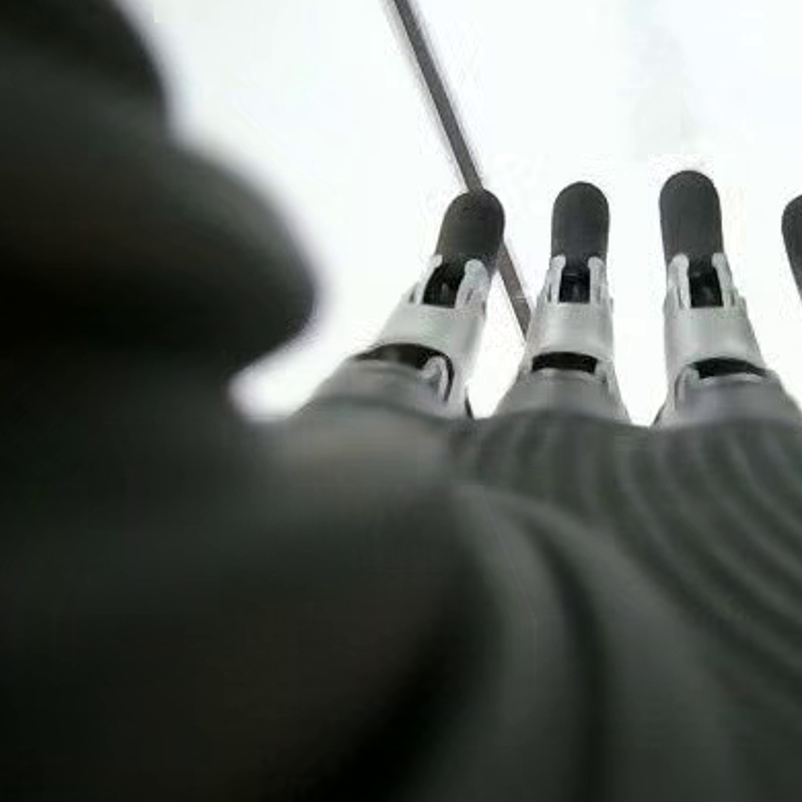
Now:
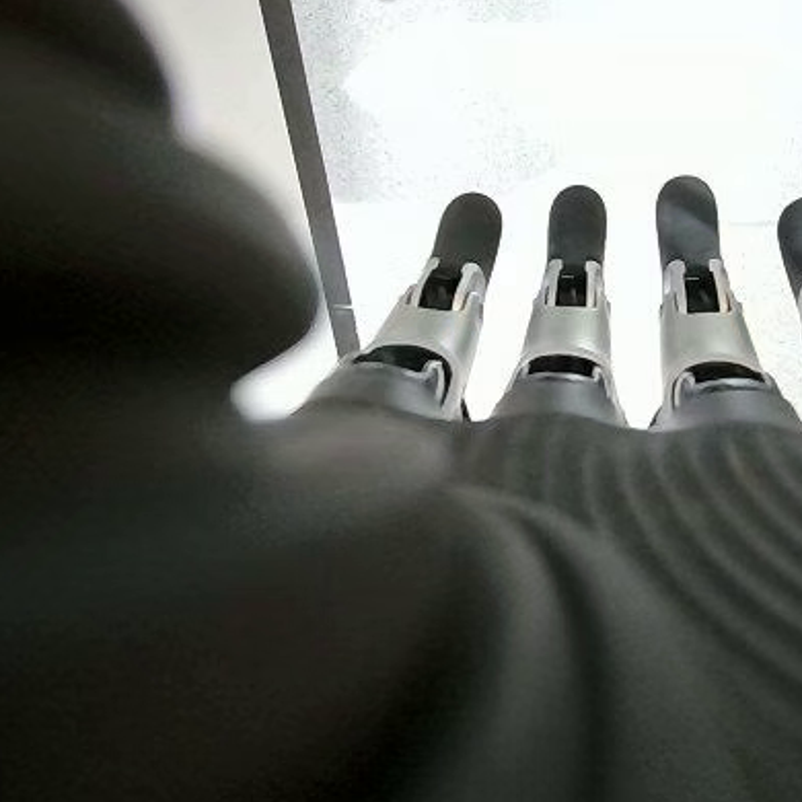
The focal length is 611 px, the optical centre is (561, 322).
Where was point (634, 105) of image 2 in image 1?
[746, 65]
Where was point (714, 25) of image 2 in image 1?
out of view
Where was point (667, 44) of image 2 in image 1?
out of view
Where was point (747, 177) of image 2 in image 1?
out of view
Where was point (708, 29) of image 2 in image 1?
out of view
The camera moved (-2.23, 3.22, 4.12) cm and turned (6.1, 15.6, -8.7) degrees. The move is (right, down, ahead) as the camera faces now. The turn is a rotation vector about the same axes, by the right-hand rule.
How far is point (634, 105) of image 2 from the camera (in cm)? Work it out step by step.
Same point in image 1: (746, 65)
Lens distortion: small
Corrected for the turn = (746, 65) rotated by (-6.1, -15.6, 8.7) degrees = (600, 165)
Disparity in y = 165 - 105 = 60 px
Pixels from centre = 165 - 322 = -157 px
Depth = (focal length × move down - pixels from centre × move ahead) / disparity = (611 × 3.22 - (-157) × 4.12) / 60 = (1967.42 - (-646.84)) / 60 = 2614.26 / 60 = 43.6 cm
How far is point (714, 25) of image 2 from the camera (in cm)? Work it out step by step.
Same point in image 1: out of view, so can't triangulate
Estimated depth ≈ 41.4 cm
